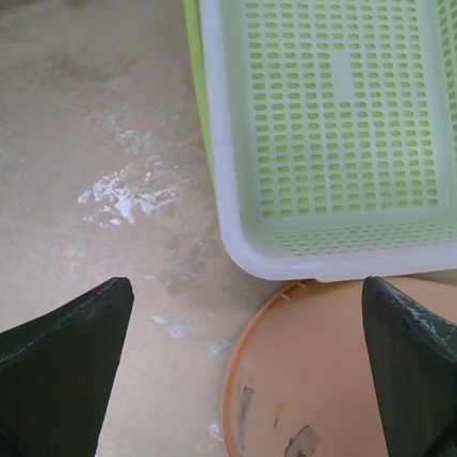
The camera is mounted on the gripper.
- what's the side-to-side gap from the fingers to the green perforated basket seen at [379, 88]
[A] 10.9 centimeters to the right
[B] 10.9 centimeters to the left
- [A] 10.9 centimeters to the right
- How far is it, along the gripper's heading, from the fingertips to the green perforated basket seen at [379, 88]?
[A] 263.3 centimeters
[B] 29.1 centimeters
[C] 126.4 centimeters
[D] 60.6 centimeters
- [B] 29.1 centimeters
